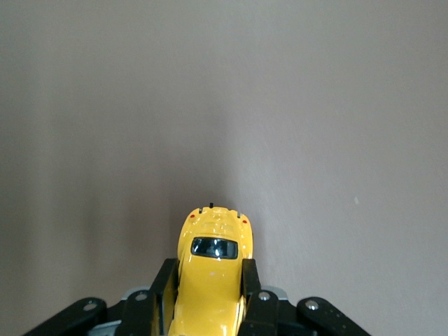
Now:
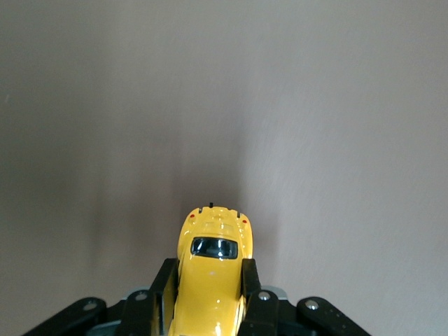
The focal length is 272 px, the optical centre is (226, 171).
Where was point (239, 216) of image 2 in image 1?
moved
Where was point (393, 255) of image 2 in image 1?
out of view
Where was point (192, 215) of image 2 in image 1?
moved
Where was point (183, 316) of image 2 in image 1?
moved
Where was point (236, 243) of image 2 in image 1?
moved
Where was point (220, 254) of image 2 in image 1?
moved
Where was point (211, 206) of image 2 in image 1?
moved
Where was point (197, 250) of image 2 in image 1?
moved
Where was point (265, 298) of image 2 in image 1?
on the gripper
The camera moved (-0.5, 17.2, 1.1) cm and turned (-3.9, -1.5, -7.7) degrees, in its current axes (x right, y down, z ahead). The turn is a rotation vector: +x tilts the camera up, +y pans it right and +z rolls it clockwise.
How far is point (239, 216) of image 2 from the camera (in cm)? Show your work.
Same point in image 1: it moved, so can't triangulate
Estimated depth ≈ 16.1 cm
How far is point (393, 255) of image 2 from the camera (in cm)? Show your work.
Same point in image 1: out of view, so can't triangulate
Estimated depth ≈ 19.2 cm
